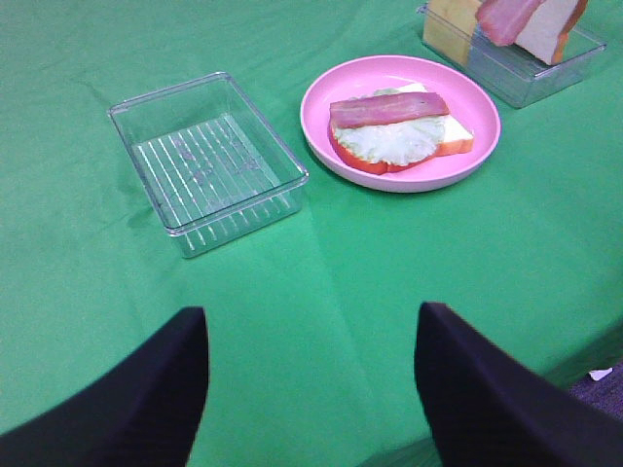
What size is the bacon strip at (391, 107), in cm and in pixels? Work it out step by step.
Physical size ≈ 12.5 cm
Opposite edges: (330, 115), (444, 102)
Size in the image = sqrt((444 - 330)^2 + (115 - 102)^2) = 115 px
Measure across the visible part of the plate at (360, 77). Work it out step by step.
Physical size ≈ 20.8 cm
Opposite edges: (301, 124), (500, 124)
Size in the image = 500 - 301 = 199 px
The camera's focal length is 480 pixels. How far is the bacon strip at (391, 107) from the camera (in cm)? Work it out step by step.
Depth = focal length * physical size / size in the image = 480 * 12.5 / 115 = 52.2 cm
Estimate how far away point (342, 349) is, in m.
0.375
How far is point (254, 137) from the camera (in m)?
0.516
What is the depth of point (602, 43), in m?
0.575
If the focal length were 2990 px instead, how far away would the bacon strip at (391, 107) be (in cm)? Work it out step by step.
Depth = focal length * physical size / size in the image = 2990 * 12.5 / 115 = 325.0 cm
